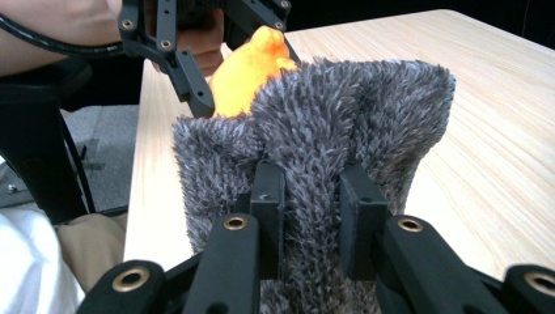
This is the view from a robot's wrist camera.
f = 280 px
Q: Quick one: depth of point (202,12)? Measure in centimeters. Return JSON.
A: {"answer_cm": 21.6}
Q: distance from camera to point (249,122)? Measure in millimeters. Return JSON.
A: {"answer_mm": 91}
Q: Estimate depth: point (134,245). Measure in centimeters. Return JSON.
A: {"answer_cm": 22.1}
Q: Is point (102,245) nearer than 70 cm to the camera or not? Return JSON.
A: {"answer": true}
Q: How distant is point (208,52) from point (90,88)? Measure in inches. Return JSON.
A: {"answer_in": 50.5}
